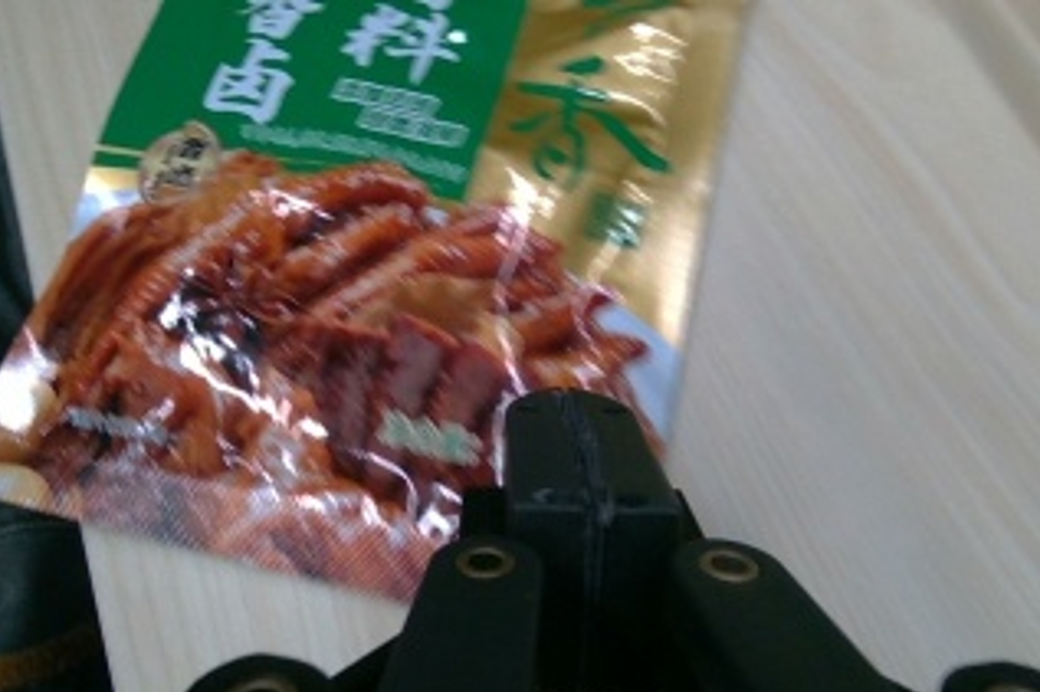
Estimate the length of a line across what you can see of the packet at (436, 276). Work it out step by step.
Actual size ≈ 15.8 cm
Opposite edges: (80, 214), (684, 320)
Apparent size = √((684 − 80)² + (320 − 214)²) = 613 px
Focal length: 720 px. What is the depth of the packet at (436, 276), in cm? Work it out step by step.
Depth = focal length × actual size / apparent size = 720 × 15.8 / 613 = 18.6 cm
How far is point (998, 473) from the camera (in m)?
0.157
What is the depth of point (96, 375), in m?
0.173
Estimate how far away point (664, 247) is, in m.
0.179
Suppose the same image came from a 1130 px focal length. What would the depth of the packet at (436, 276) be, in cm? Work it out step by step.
Depth = focal length × actual size / apparent size = 1130 × 15.8 / 613 = 29.1 cm
